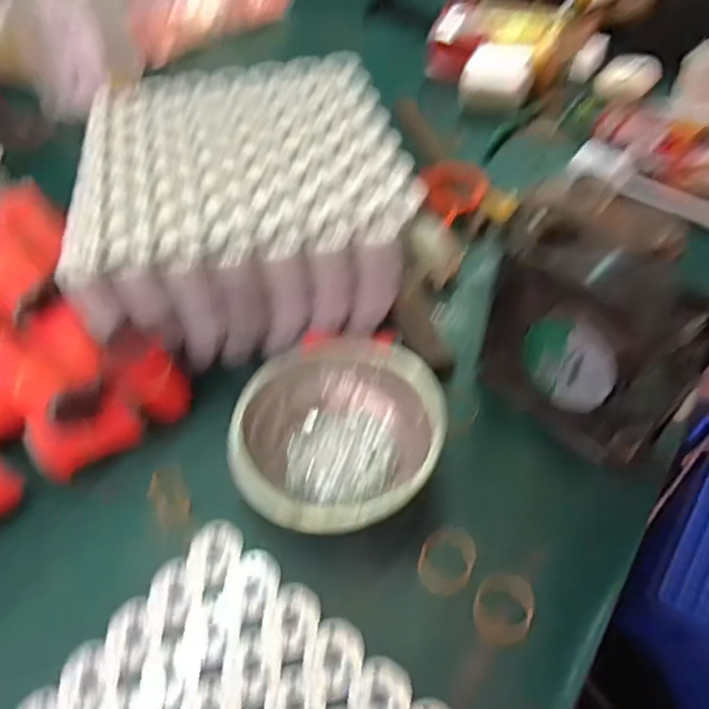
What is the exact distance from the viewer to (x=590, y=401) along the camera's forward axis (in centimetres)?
35.8

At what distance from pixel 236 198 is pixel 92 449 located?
0.629 feet

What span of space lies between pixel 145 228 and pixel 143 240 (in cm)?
1.1

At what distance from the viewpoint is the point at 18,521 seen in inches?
13.90

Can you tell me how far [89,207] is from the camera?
0.387 meters

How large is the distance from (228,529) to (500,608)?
0.165m

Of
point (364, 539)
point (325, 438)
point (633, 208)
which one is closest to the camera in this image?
point (364, 539)

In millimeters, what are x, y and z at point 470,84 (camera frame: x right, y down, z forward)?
(121, -282, 653)

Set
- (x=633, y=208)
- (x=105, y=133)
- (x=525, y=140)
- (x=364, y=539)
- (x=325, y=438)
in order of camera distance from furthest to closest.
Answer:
(x=525, y=140), (x=633, y=208), (x=105, y=133), (x=325, y=438), (x=364, y=539)

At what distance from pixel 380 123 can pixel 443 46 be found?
349 millimetres

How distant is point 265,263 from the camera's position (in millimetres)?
375

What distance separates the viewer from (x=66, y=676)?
29.3 cm

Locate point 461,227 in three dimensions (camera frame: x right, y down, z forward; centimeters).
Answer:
(9.3, -11.0, 53.5)

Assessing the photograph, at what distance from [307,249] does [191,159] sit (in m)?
0.121

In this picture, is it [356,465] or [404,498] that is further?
[356,465]

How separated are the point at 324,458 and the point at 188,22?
0.673 metres

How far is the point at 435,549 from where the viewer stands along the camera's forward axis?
0.344 meters

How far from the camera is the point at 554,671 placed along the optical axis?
298 millimetres

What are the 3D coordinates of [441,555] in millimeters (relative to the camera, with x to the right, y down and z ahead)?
(51, 120, 343)

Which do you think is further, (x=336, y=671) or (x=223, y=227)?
(x=223, y=227)

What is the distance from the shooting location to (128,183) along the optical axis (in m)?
0.403

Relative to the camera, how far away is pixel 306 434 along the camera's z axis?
397 millimetres

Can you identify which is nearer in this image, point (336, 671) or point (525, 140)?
point (336, 671)
